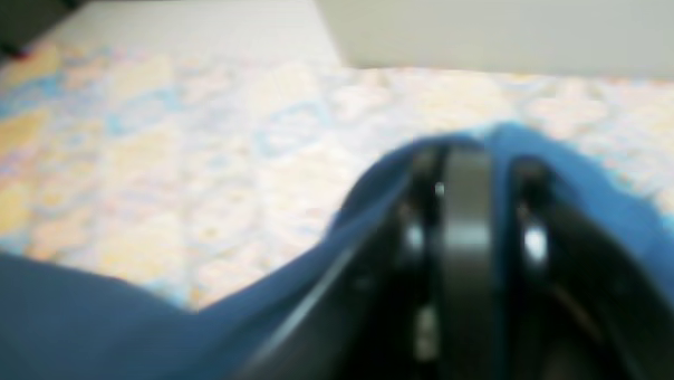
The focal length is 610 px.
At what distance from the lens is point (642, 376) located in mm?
58

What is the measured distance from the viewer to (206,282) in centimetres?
58.2

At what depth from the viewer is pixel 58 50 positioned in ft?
3.328

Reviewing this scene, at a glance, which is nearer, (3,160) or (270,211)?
(270,211)

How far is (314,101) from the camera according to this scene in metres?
0.712

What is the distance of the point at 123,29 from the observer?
995 mm

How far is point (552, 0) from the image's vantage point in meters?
0.546

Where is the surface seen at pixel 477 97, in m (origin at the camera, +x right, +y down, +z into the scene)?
(0.145, -0.095, 0.619)

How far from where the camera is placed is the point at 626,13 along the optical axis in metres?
0.515

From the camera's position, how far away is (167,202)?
678 mm

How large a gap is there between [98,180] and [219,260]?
0.745 ft

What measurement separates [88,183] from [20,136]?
180mm

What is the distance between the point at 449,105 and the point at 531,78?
0.090 metres

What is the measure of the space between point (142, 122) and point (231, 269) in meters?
0.295

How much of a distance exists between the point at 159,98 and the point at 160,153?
11.0 cm

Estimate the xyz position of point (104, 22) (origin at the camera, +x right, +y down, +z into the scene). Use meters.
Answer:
(-0.333, -0.247, 1.034)

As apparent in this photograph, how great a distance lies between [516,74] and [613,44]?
0.107 m

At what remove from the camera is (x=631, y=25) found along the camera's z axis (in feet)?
1.705

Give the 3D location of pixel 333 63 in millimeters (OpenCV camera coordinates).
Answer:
(1, -149, 752)
